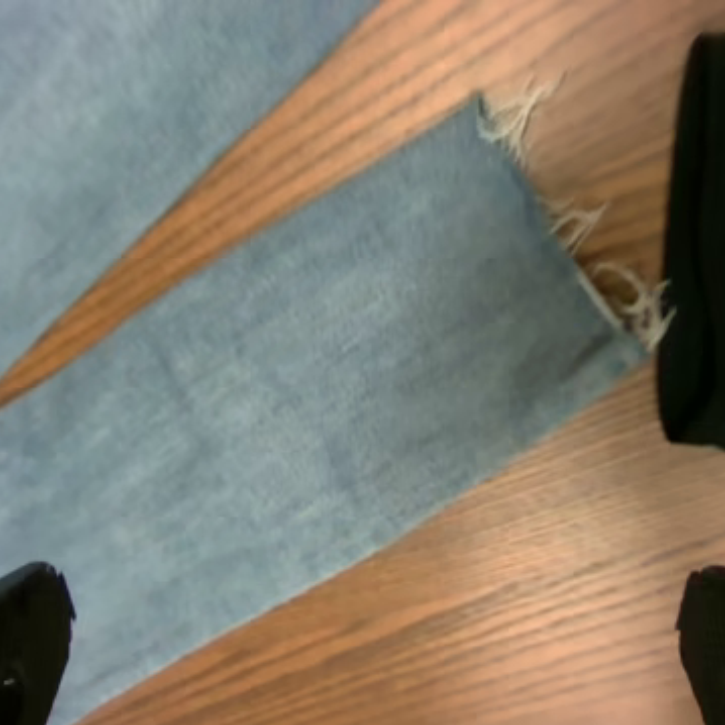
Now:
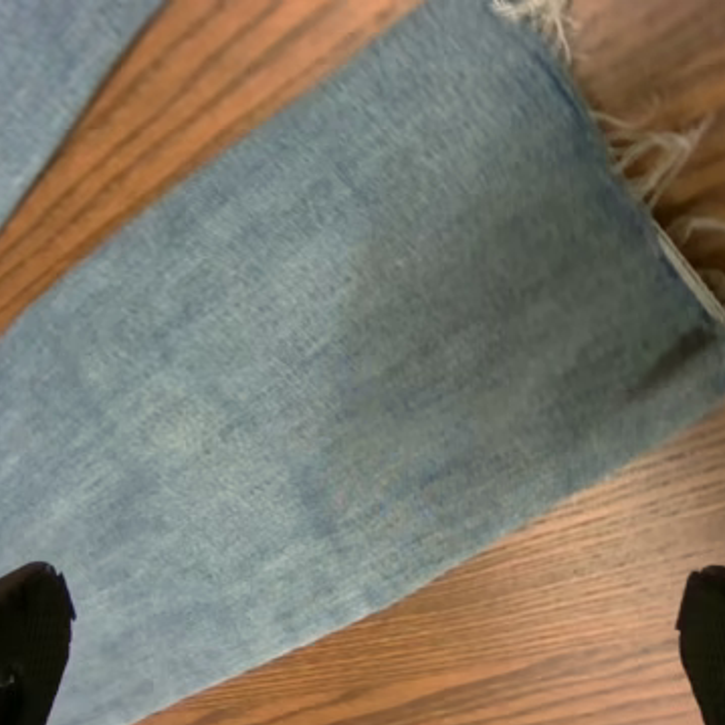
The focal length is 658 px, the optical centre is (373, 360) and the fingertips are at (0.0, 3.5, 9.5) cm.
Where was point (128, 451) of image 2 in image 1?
[201, 422]
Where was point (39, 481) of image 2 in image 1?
[121, 450]
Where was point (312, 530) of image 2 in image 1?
[335, 484]
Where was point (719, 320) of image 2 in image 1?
[615, 326]
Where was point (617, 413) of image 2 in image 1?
[554, 388]
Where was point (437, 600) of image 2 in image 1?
[426, 539]
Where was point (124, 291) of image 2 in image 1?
[214, 302]
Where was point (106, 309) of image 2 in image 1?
[198, 315]
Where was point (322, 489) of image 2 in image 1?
[346, 451]
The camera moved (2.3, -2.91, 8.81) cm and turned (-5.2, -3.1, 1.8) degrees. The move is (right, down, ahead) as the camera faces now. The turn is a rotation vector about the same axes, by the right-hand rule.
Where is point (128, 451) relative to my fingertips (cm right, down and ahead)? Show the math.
Match in image 1: (201, 422)
Lens distortion: small
Without the rotation = (201, 422) rotated by (5.2, 3.1, -1.8) degrees = (240, 366)
Disparity in x = 240 - 128 = 112 px
Pixels from centre = 240 - 373 = -133 px
Depth = (focal length × move right - pixels from centre × move ahead) / disparity = (658 × 2.3 - (-133) × 8.81) / 112 = (1513.4 - (-1171.73)) / 112 = 2685.13 / 112 = 24.0 cm
Right of the camera = (x - centre x) × depth / focal length = (128 - 373) × 24.0 / 658 = -8.9 cm
Down from the camera = (y - centre y) × depth / focal length = (451 - 360) × 24.0 / 658 = 3.3 cm
Offset = (right, down, depth) - fingertips = (-8.9, 3.3, 24.0) - (0.0, 3.5, 9.5) = (-8.9, -0.2, 14.5) cm
Between the fingers? no
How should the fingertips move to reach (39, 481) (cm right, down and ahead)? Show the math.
Match in image 1: (121, 450)
Lens distortion: small
Without the rotation = (121, 450) rotated by (5.2, 3.1, -1.8) degrees = (165, 396)
Disparity in x = 165 - 39 = 126 px
Pixels from centre = 165 - 373 = -208 px
Depth = (focal length × move right - pixels from centre × move ahead) / disparity = (658 × 2.3 - (-208) × 8.81) / 126 = (1513.4 - (-1832.48)) / 126 = 3345.88 / 126 = 26.6 cm
Right of the camera ≈ -13.7 cm
Down from the camera ≈ 4.9 cm
Offset = (right, down, depth) - fingertips = (-13.7, 4.9, 26.6) - (0.0, 3.5, 9.5) = (-13.7, 1.4, 17.1) cm
Between the fingers? no
